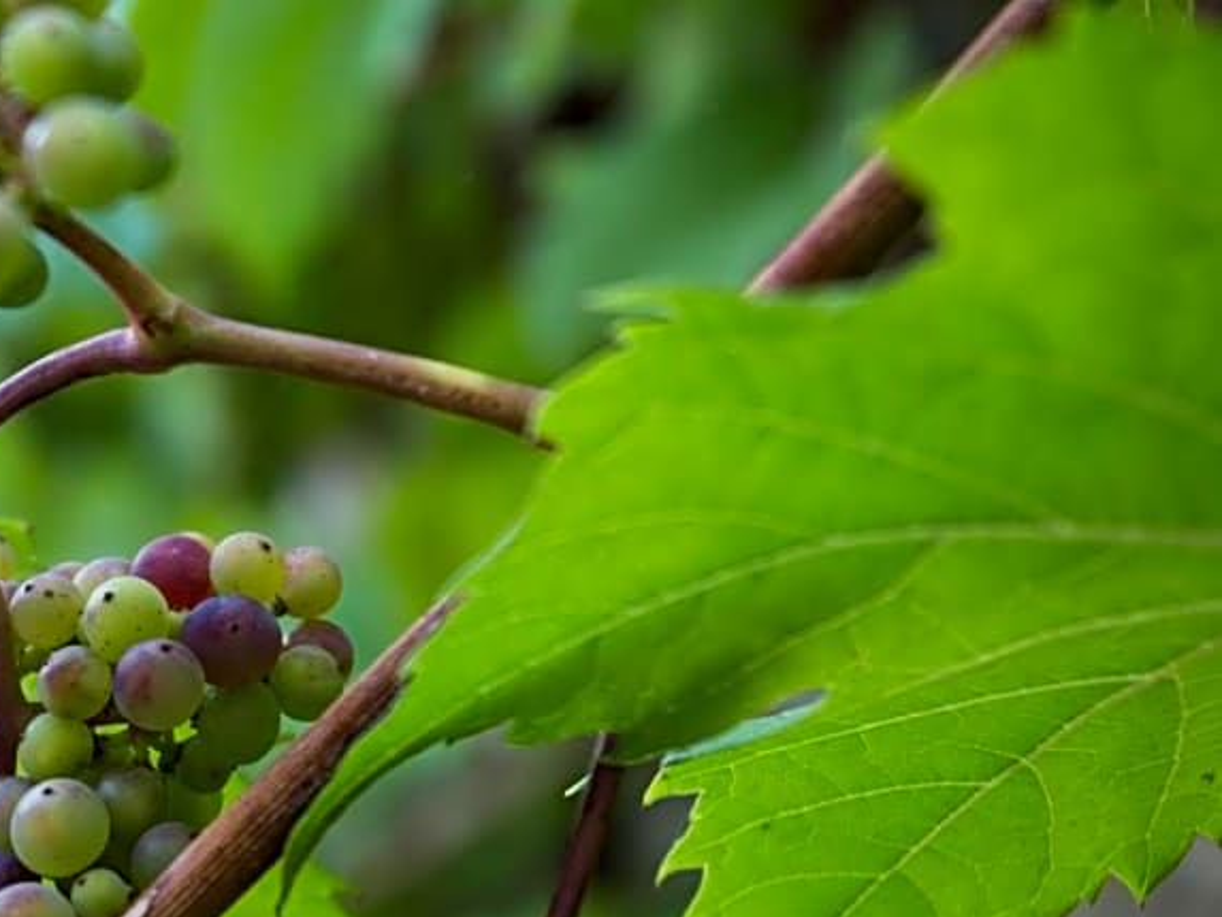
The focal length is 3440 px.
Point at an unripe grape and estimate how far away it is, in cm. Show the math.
Position in the image: (84, 152)
Edges: (24, 143), (143, 163)
Apparent span = sqrt((143 - 24)^2 + (163 - 143)^2) = 121 px
Physical span: about 1.0 cm
Distance = focal length * physical span / apparent span = 3440 * 1.0 / 121 = 28.4 cm
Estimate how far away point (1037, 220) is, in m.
0.26
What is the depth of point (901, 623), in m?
0.30
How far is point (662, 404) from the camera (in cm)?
27.7
